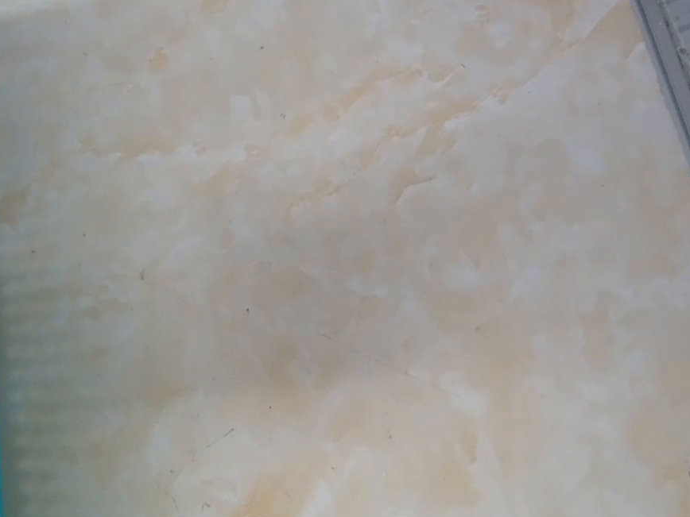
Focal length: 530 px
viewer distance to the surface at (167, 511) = 22.9 centimeters
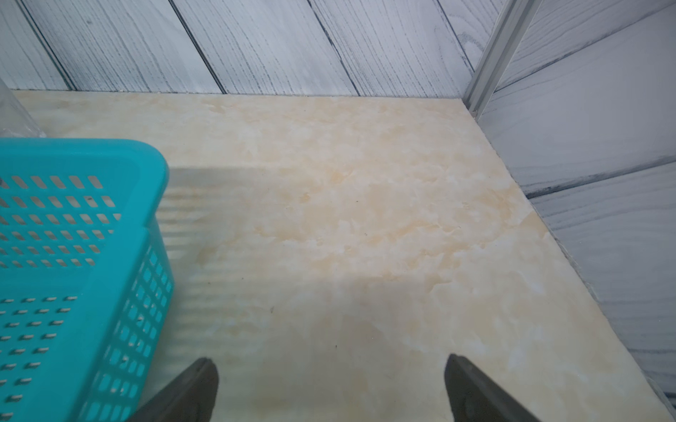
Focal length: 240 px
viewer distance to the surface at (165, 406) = 6.3 centimeters
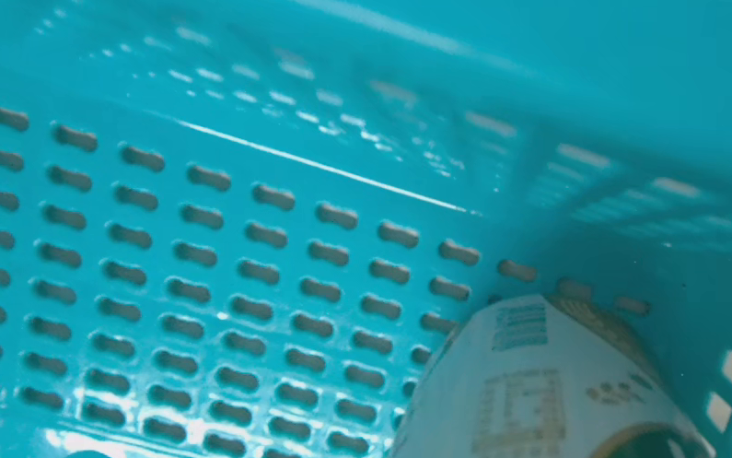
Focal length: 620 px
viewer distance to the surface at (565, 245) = 14.6 centimeters
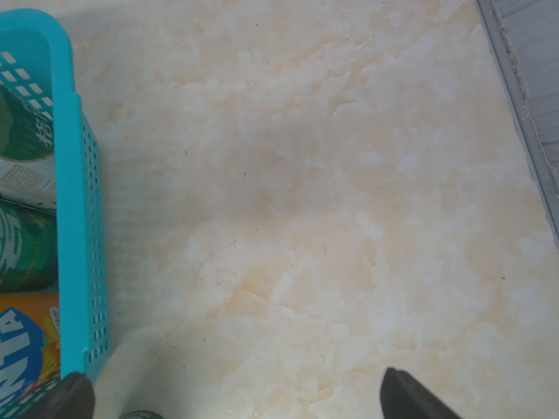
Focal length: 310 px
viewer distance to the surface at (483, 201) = 28.1 centimeters
